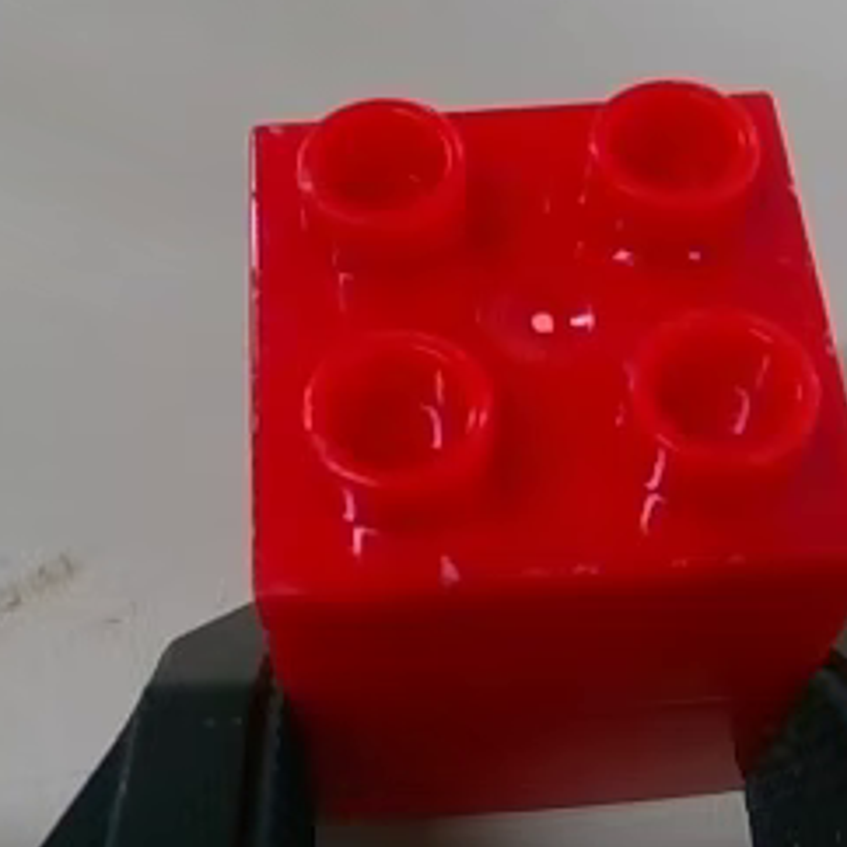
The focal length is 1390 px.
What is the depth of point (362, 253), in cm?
7.6
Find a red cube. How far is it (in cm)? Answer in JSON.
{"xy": [568, 509], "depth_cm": 7.0}
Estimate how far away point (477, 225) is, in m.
0.08
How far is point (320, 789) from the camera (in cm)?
8.4
